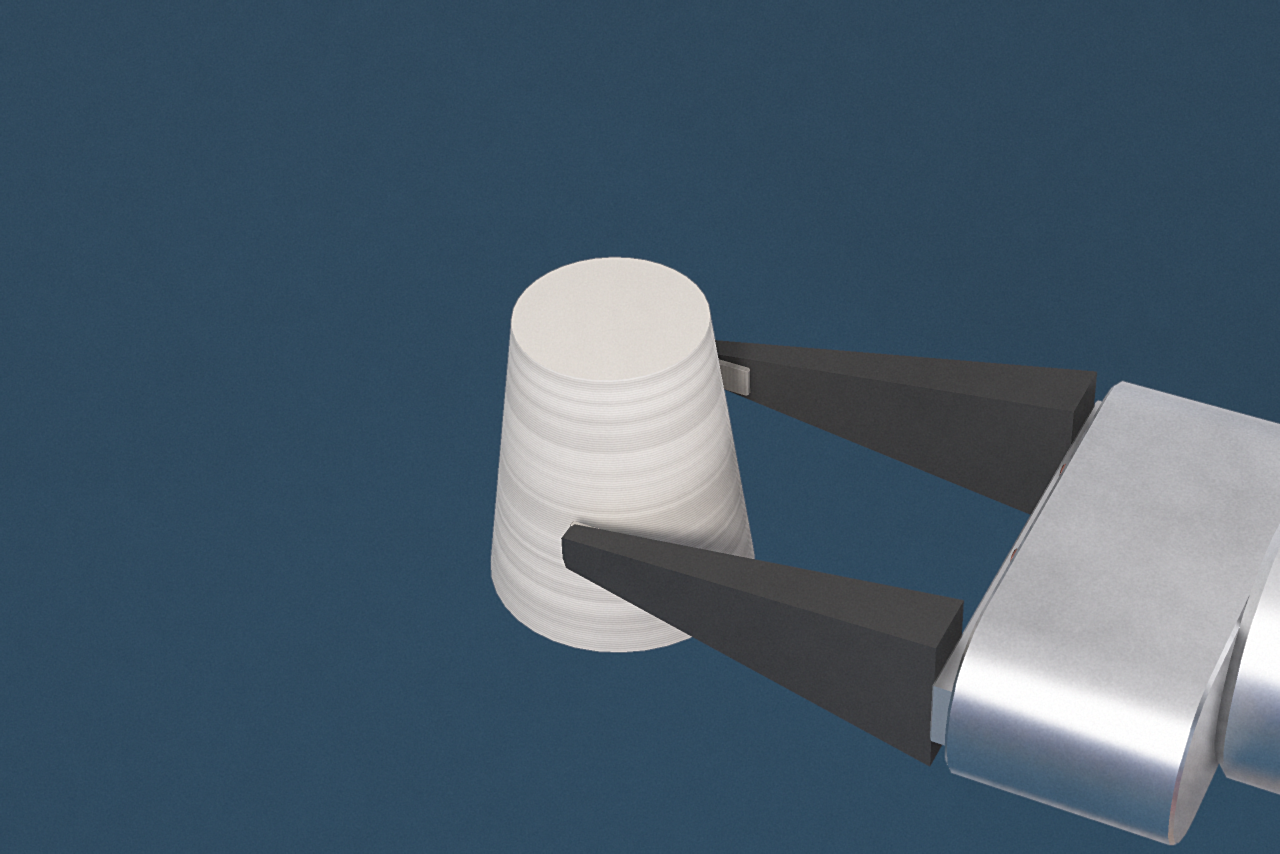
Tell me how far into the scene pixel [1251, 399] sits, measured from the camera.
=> About 2.67m.
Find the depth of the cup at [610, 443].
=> About 0.71m.
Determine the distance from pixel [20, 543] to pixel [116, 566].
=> About 0.09m.
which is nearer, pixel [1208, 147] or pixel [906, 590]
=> Pixel [906, 590].
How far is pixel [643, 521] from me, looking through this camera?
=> About 0.72m.
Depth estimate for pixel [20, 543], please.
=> About 2.46m.
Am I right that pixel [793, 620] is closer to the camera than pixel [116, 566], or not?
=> Yes.
